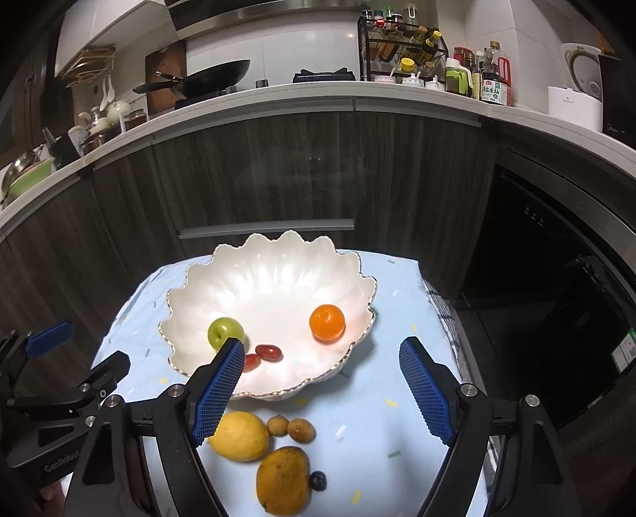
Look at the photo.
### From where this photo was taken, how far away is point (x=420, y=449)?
187 mm.

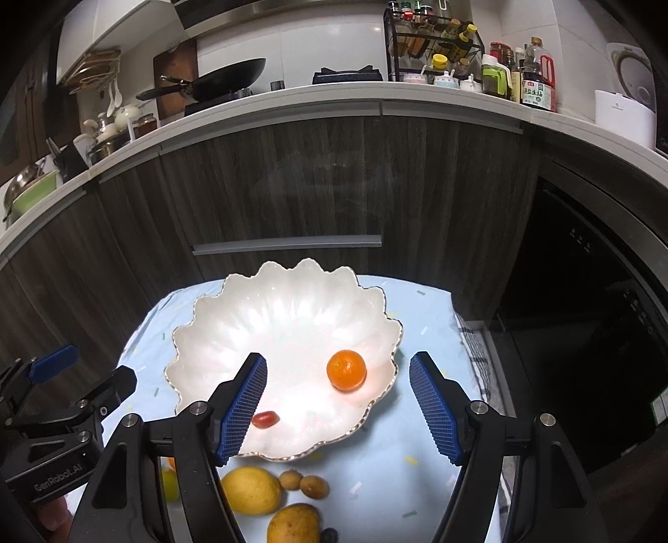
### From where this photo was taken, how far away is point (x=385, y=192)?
570 mm.

